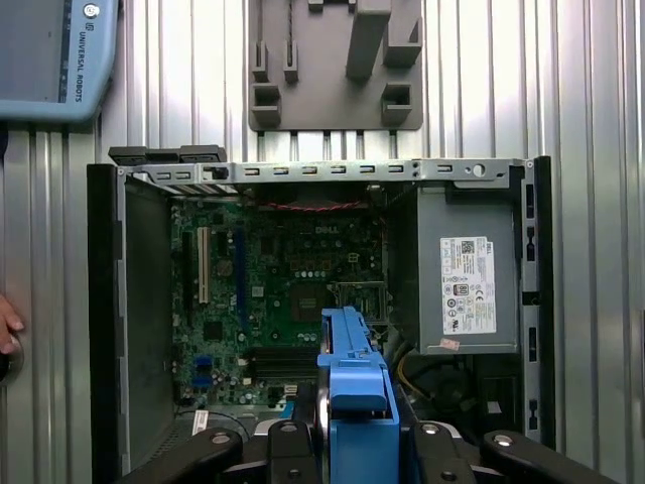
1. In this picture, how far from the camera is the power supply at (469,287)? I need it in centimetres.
~31.9 cm.
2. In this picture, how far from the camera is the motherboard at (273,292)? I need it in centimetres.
~45.8 cm.
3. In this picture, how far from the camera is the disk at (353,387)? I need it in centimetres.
~12.2 cm.
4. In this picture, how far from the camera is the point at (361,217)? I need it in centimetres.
~46.0 cm.
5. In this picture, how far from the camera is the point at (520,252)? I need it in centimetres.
~31.2 cm.
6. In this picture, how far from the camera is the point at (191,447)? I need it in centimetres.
~10.0 cm.
